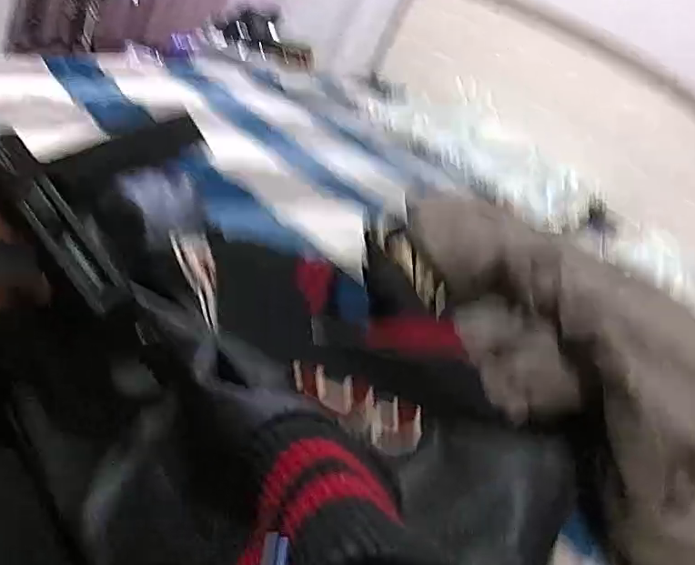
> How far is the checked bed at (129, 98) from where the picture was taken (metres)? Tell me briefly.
The checked bed at (129, 98) sits 1.01 metres from the camera.
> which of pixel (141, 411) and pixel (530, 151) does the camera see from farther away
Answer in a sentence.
Of the two, pixel (141, 411) and pixel (530, 151), the farther is pixel (530, 151).
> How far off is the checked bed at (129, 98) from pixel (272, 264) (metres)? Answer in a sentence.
The checked bed at (129, 98) lies at a distance from pixel (272, 264) of about 0.68 metres.
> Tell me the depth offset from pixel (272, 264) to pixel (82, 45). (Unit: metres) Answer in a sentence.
The distance from the camera to pixel (82, 45) minus the distance to pixel (272, 264) comes out to 2.18 metres.
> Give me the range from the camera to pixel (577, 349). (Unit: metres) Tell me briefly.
Looking through the camera, pixel (577, 349) is about 0.48 metres away.
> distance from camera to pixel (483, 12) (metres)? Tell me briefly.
From the lens, pixel (483, 12) is about 1.82 metres away.
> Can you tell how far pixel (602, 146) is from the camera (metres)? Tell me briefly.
Measured from the camera, pixel (602, 146) is 1.62 metres away.
